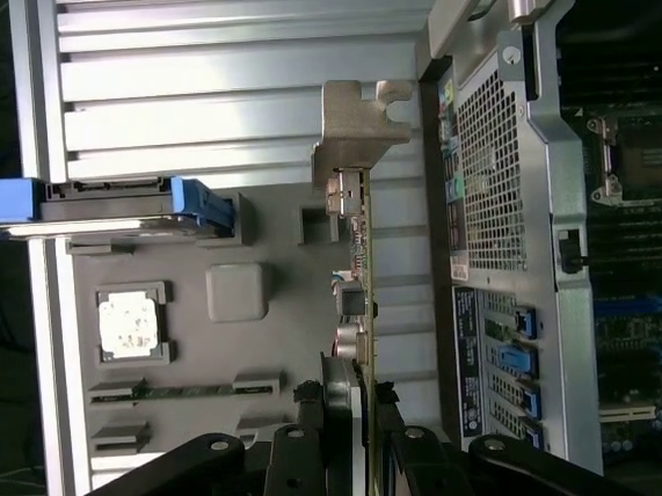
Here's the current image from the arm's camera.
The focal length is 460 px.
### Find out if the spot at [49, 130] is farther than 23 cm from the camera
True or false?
True.

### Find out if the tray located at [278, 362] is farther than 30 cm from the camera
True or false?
True.

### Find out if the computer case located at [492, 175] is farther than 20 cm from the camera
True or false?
True.

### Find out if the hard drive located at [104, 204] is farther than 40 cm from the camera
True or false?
False.

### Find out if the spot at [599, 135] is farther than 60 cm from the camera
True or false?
False.

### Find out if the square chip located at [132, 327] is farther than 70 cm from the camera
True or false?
False.

